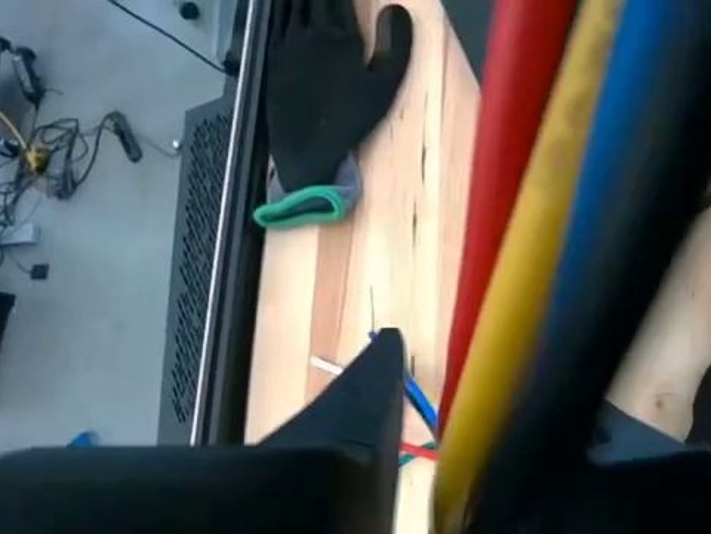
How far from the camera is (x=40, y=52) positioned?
8.000 ft

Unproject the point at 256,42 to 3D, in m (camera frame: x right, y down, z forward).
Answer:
(-0.076, -0.175, 0.383)

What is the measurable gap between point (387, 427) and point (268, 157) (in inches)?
12.99

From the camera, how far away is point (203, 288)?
0.754m

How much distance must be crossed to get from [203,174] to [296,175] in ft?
1.737

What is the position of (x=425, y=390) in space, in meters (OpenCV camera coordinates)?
(0.041, 0.071, 0.273)

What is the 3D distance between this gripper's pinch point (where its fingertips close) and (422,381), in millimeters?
175

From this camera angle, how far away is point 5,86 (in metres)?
2.358

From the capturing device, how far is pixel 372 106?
32.7 centimetres

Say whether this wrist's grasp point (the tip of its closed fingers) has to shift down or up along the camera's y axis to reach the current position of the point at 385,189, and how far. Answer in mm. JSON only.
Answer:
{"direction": "up", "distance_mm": 71}

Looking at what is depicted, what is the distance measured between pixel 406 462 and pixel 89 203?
6.702 ft

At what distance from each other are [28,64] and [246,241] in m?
2.627

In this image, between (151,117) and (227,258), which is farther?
(151,117)

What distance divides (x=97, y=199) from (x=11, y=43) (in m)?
1.072

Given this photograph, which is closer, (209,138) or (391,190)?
(391,190)

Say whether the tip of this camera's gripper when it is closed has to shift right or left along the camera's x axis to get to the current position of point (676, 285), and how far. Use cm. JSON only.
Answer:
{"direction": "right", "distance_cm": 13.7}

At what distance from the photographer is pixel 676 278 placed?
0.728ft

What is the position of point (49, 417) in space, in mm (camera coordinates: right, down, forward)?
(-1088, 539, 1809)

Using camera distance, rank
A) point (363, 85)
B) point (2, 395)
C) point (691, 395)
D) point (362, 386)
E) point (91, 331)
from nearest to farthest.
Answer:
point (362, 386) < point (691, 395) < point (363, 85) < point (91, 331) < point (2, 395)

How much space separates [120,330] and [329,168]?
1634 mm

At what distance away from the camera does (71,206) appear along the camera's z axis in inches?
80.00

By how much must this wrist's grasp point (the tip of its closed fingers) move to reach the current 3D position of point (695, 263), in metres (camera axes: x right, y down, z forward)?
(0.146, -0.022, 0.111)

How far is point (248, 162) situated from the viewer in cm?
36.0

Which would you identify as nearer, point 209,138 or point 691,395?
point 691,395

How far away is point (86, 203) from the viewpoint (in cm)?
198.8

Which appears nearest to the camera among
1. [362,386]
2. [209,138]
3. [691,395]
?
[362,386]

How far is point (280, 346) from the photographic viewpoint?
0.331m
